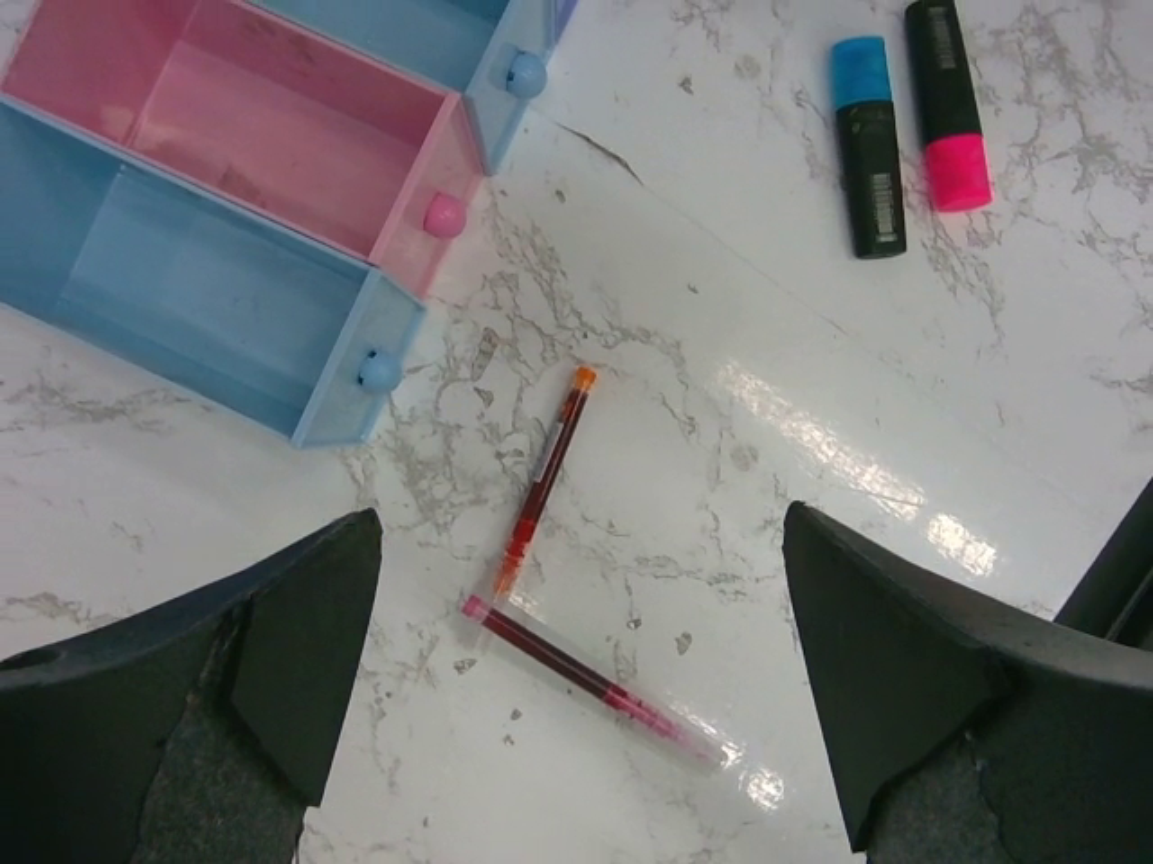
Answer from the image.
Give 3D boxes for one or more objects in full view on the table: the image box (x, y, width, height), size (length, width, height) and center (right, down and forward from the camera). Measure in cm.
- black and blue highlighter: [832, 36, 74, 223], [10.7, 2.6, 1.7], [14.0, -13.6, 33.9] cm

